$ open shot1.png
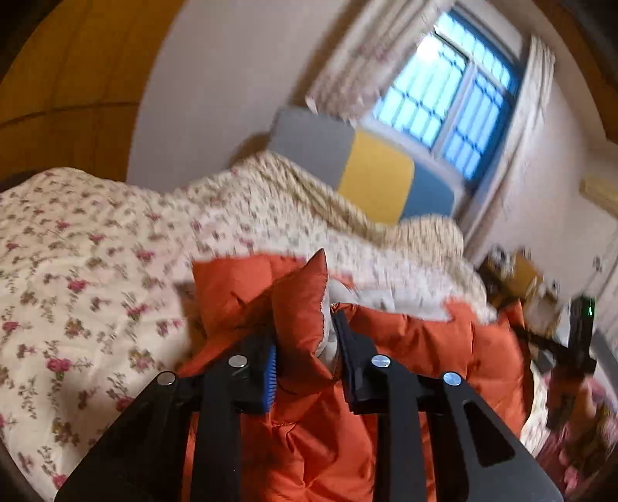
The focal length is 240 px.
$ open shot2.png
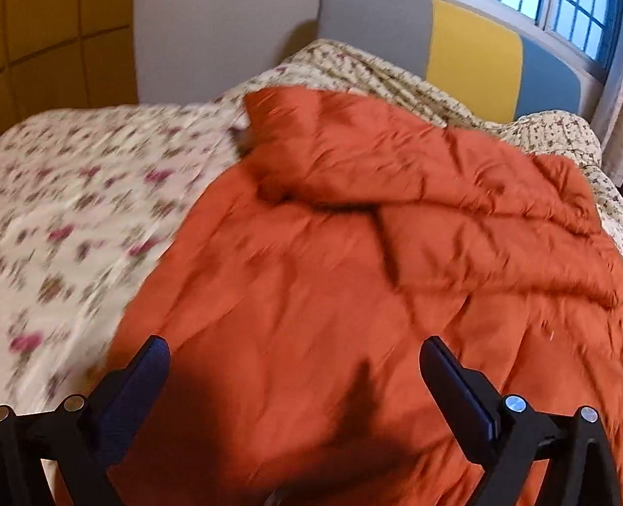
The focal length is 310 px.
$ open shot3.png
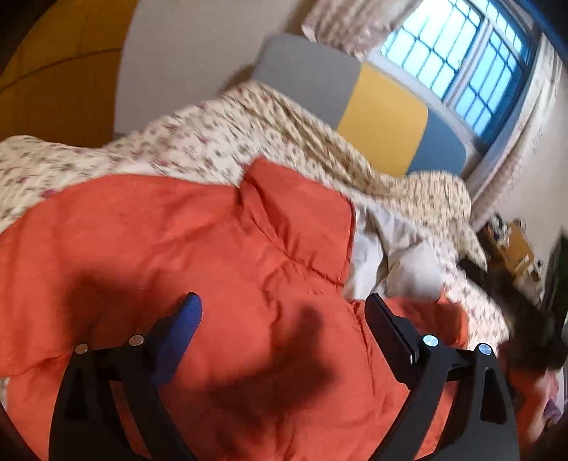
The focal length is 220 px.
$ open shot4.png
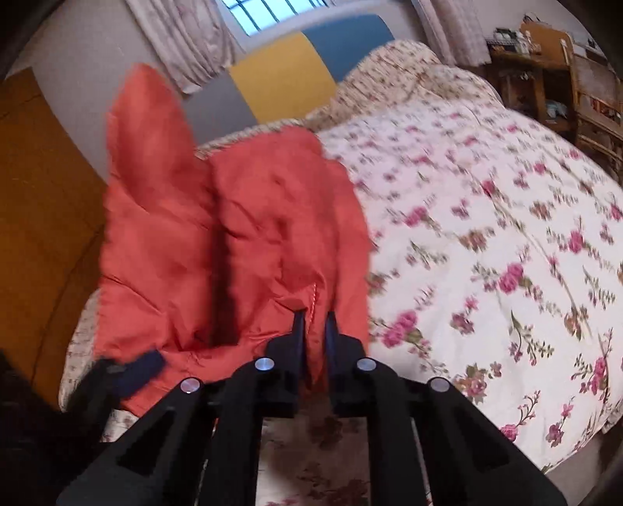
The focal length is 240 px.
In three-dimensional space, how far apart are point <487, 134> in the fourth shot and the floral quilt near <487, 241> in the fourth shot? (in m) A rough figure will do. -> Around 0.22 m.
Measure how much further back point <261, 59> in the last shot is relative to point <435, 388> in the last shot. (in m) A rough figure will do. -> That's about 0.69 m.
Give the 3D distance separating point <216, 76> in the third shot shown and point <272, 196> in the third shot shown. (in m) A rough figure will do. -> About 1.09 m.
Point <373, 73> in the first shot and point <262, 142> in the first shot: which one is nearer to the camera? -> Point <373, 73> in the first shot is closer.
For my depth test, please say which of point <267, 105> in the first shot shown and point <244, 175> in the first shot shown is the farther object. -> It's point <267, 105> in the first shot shown.
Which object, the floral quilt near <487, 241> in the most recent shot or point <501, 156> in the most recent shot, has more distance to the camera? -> Point <501, 156> in the most recent shot.
